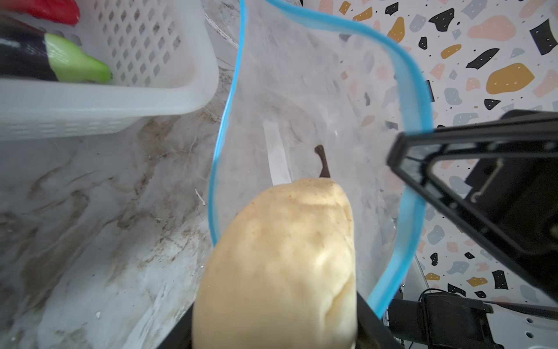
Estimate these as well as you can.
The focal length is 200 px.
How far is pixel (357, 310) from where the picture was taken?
6.5 cm.
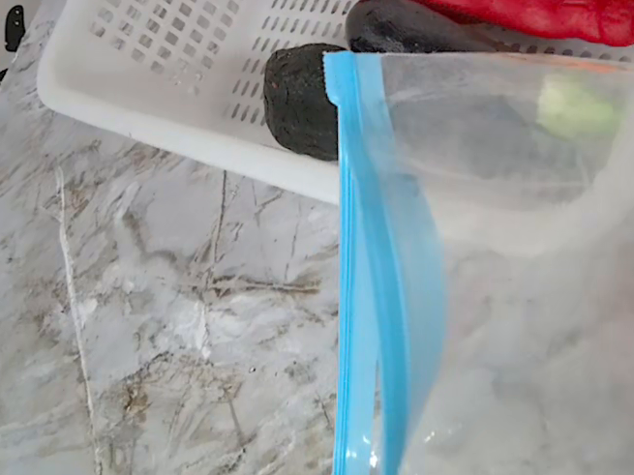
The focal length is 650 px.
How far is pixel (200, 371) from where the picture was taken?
39.0 cm.
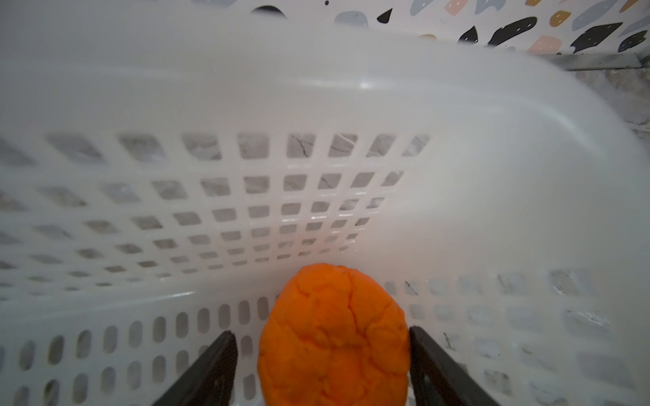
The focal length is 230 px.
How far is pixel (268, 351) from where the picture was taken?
7.6 cm.
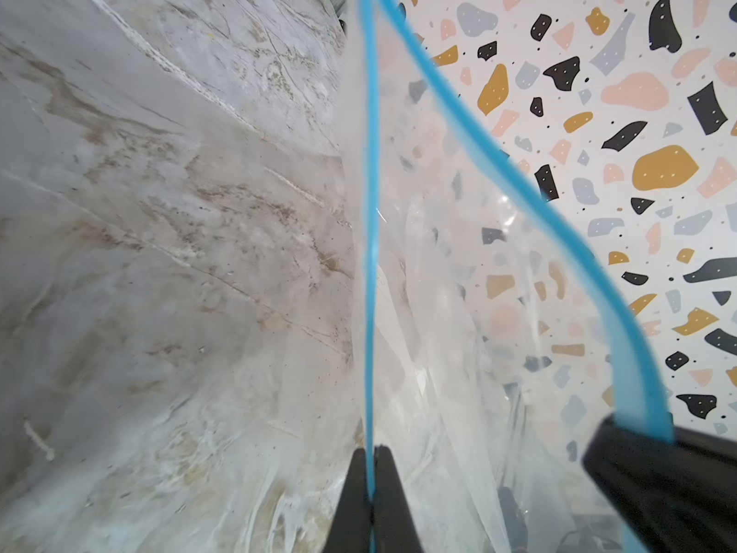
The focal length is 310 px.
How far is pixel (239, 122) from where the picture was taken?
27.3 cm.
